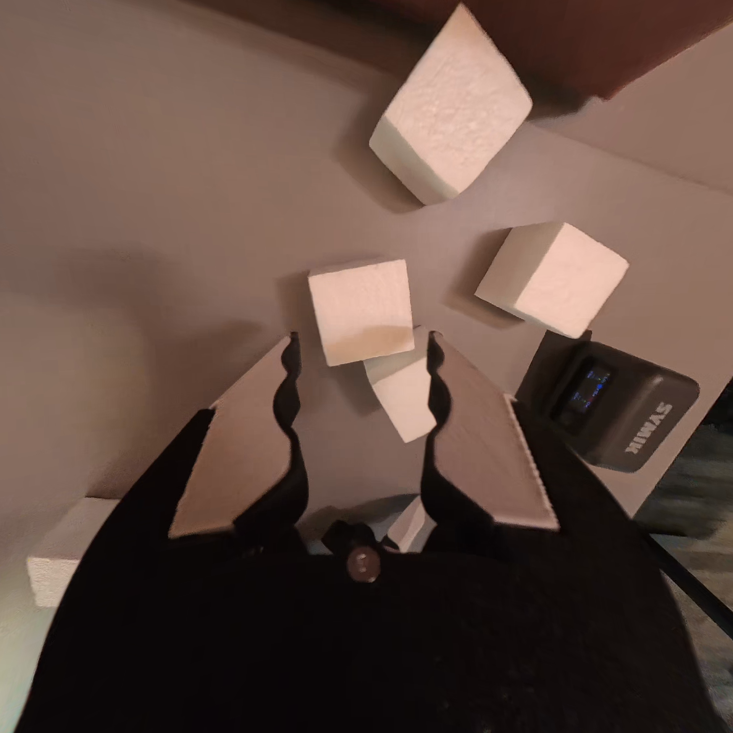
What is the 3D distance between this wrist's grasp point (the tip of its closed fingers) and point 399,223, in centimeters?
8.7

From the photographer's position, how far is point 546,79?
194 millimetres

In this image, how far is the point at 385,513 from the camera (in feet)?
0.928

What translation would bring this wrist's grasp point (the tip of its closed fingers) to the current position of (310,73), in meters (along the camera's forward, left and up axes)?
(0.007, 0.029, 0.138)

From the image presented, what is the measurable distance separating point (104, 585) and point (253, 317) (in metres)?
0.169

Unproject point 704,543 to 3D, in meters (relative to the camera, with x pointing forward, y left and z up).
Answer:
(1.702, -1.872, -0.980)

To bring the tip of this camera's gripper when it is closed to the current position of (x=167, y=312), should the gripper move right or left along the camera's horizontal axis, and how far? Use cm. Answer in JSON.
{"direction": "left", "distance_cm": 12.6}

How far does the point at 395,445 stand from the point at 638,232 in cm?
23.1

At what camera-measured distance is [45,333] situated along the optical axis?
0.191 metres

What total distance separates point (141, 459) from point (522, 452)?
26.6 cm

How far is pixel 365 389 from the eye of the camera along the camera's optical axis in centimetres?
23.3

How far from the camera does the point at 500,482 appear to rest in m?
0.070

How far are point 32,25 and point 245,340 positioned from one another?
0.559 feet

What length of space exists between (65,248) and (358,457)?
0.233 metres

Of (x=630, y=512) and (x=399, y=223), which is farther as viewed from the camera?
(x=630, y=512)

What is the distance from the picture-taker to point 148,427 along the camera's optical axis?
22.3 cm

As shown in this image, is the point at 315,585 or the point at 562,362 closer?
the point at 315,585

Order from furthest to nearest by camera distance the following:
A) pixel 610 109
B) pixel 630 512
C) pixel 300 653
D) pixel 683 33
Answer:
pixel 630 512 > pixel 610 109 > pixel 683 33 > pixel 300 653

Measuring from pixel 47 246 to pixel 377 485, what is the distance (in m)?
0.274

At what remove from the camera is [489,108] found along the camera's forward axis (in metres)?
0.133

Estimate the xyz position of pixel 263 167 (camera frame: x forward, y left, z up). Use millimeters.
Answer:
(173, 58, 112)

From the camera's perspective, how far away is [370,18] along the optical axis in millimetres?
178

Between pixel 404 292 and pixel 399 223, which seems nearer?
pixel 404 292

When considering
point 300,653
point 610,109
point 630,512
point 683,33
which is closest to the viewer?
point 300,653

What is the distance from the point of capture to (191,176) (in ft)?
0.559

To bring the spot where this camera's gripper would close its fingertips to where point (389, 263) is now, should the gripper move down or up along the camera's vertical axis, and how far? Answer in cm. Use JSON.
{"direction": "up", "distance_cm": 3.7}

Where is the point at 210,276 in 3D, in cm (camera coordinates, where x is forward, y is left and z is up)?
(19.1, 9.7, 5.5)
